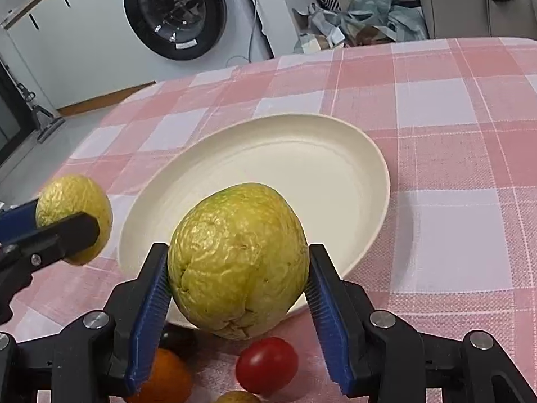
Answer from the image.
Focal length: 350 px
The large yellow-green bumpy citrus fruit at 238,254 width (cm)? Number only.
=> 4.4
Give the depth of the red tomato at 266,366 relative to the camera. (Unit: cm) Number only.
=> 14.1
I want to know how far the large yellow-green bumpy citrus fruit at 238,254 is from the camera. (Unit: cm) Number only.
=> 9.1
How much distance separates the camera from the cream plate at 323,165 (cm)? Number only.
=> 25.7
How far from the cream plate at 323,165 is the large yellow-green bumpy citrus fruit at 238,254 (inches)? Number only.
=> 7.1
